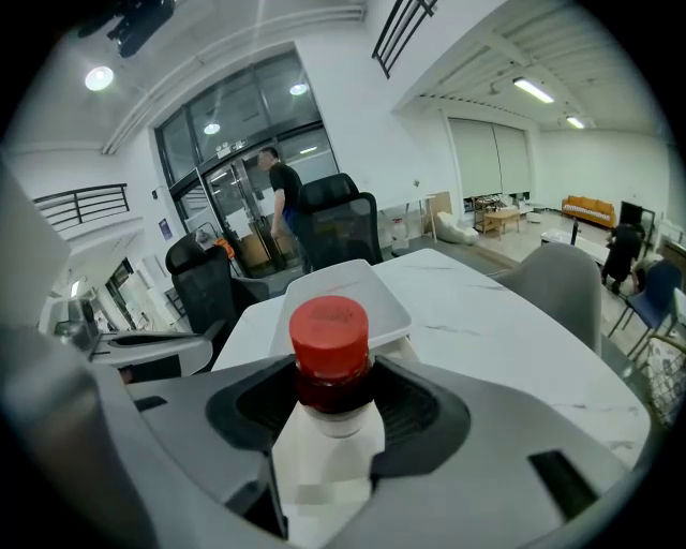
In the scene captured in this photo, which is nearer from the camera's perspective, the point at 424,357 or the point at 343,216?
the point at 424,357

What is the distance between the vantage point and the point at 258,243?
9.755 ft

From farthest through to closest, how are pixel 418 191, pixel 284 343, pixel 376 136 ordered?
pixel 418 191 → pixel 376 136 → pixel 284 343

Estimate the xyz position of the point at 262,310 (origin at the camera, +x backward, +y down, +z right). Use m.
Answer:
(-0.492, 0.108, -0.251)

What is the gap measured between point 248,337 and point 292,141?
3.246 meters

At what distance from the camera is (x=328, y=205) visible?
0.898 m

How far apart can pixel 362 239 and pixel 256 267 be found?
2911 millimetres

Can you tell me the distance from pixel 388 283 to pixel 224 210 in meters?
3.487

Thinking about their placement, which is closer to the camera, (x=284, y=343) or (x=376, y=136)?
(x=284, y=343)

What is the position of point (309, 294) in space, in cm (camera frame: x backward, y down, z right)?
(-31.1, 3.3, -5.9)

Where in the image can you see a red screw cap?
(330, 341)

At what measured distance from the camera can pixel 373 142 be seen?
2175 mm

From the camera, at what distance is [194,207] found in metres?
2.509

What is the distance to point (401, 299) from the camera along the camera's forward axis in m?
0.347

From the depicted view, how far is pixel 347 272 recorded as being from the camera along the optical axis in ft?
1.128

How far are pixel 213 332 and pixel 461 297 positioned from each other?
747 mm

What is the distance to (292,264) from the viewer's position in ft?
10.636

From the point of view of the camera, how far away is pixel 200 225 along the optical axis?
2.656 metres
